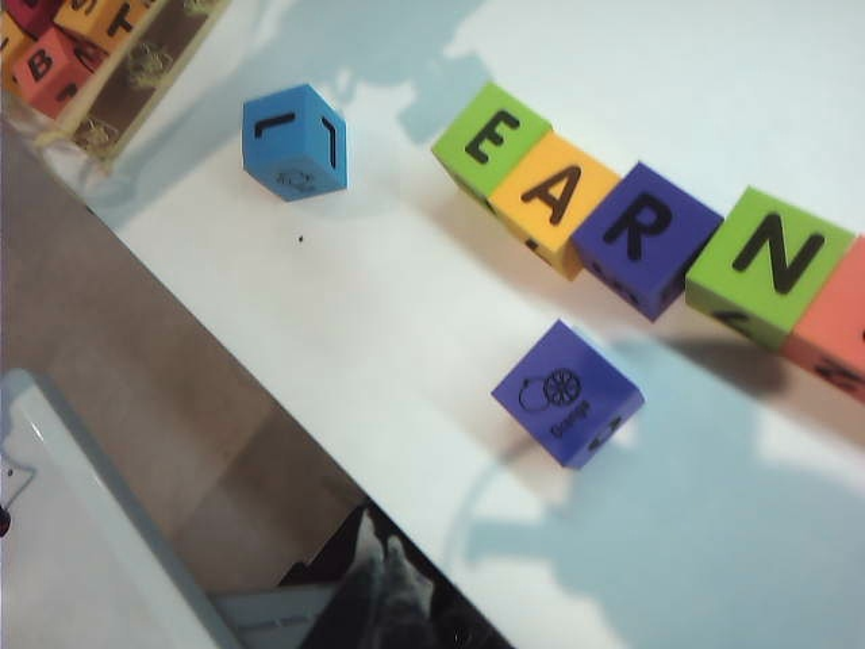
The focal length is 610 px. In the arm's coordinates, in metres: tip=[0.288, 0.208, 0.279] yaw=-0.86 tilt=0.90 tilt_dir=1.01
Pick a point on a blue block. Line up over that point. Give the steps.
Blue block: pixel (292, 131)
Where the gripper would land: (598, 530)
Offset right in the image ≈ -0.176 m
Offset up in the image ≈ 0.245 m
Image right, in the arm's axes = (cos(yaw), sin(yaw)) = (cos(-0.86), sin(-0.86)) = (0.652, -0.758)
Image up, in the arm's axes = (-sin(yaw), cos(yaw)) = (0.758, 0.652)
Move = offset right · image right + offset up · image up = -0.176 · (0.652, -0.758) + 0.245 · (0.758, 0.652) = (0.071, 0.293) m
New position = tip + move = (0.288, 0.208) + (0.071, 0.293) = (0.359, 0.501) m
Distance to move = √(0.071² + 0.293²) = 0.301 m
Lined up before the move (within 0.02 m)? 0.301 ≥ 0.02, so no
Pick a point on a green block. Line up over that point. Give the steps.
Green block: pixel (767, 262)
Where the gripper would land: (598, 530)
Offset right in the image ≈ 0.090 m
Offset up in the image ≈ 0.119 m
Image right, in the arm's axes = (cos(yaw), sin(yaw)) = (cos(-0.86), sin(-0.86)) = (0.652, -0.758)
Image up, in the arm's axes = (-sin(yaw), cos(yaw)) = (0.758, 0.652)
Move = offset right · image right + offset up · image up = 0.090 · (0.652, -0.758) + 0.119 · (0.758, 0.652) = (0.149, 0.009) m
New position = tip + move = (0.288, 0.208) + (0.149, 0.009) = (0.437, 0.217) m
Distance to move = √(0.149² + 0.009²) = 0.149 m
Lined up before the move (within 0.02 m)? 0.149 ≥ 0.02, so no
